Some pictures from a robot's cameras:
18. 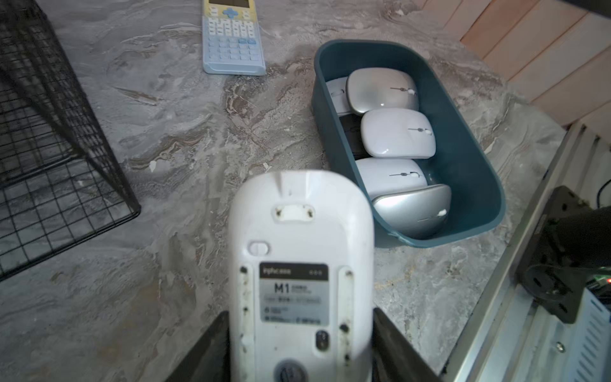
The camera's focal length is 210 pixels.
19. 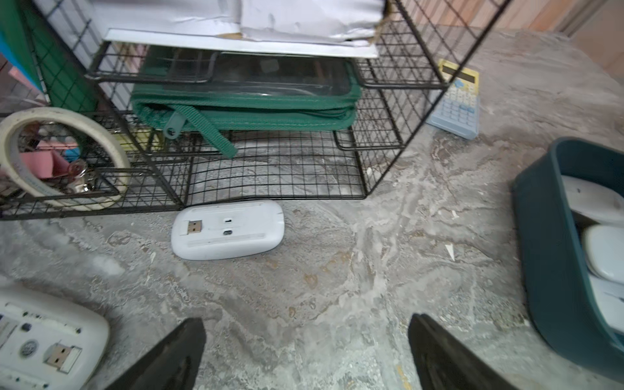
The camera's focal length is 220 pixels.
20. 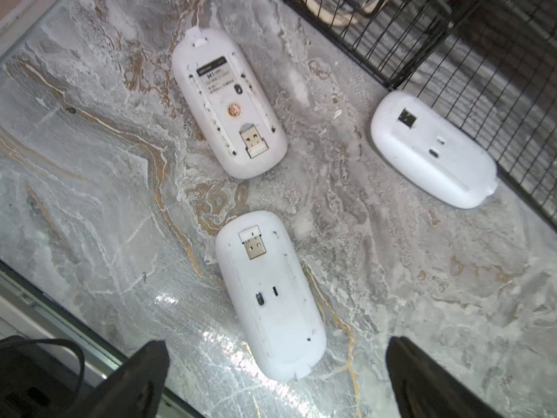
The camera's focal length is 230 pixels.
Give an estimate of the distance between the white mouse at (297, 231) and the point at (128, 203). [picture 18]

About 212 mm, straight-line.

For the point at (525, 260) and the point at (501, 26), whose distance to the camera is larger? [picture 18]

The point at (501, 26), by depth.

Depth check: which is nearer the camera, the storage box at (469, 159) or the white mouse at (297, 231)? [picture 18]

Closer: the white mouse

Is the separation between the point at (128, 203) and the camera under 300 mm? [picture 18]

yes

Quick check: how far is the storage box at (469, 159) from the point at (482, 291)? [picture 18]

~144 mm

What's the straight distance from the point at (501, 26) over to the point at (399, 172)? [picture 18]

Best guess: 480 mm.

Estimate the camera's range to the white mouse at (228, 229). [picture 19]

210 mm from the camera.

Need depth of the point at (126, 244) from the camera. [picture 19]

219 mm or so.

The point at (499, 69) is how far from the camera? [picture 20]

It's about 224 mm away.

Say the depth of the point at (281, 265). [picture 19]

Around 226 mm.

